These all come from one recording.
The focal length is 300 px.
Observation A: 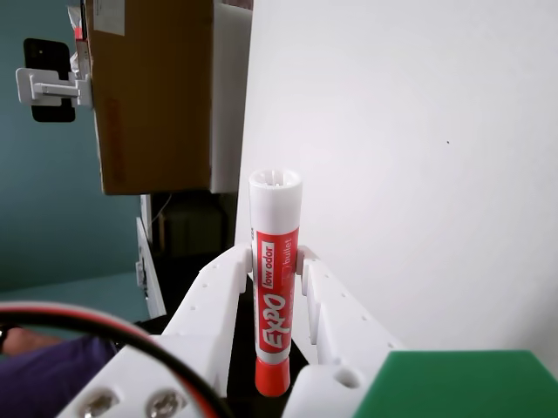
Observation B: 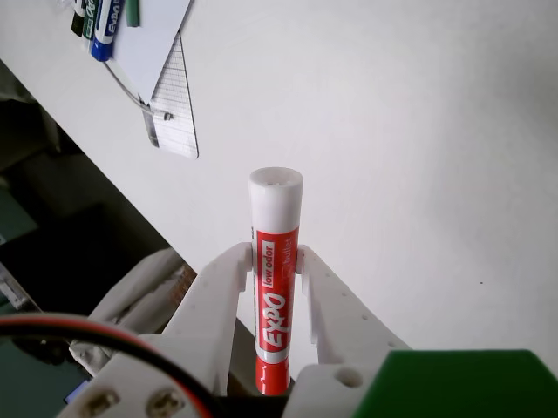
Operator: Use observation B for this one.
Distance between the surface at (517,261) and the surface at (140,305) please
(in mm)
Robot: 875 mm
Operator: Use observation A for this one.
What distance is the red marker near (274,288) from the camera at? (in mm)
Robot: 147 mm
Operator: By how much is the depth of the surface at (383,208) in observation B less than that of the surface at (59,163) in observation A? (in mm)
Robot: 3170 mm
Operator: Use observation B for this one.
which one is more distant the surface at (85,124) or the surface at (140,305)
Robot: The surface at (140,305)
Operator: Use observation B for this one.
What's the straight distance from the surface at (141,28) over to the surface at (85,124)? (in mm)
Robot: 185 mm
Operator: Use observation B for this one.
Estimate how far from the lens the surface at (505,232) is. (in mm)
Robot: 193 mm
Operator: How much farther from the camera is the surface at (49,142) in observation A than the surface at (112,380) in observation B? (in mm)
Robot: 3204 mm
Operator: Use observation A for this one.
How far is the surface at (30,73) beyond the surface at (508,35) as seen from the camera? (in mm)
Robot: 484 mm
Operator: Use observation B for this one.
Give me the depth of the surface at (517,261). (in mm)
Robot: 198 mm
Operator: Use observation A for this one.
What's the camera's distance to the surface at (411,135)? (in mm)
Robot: 237 mm
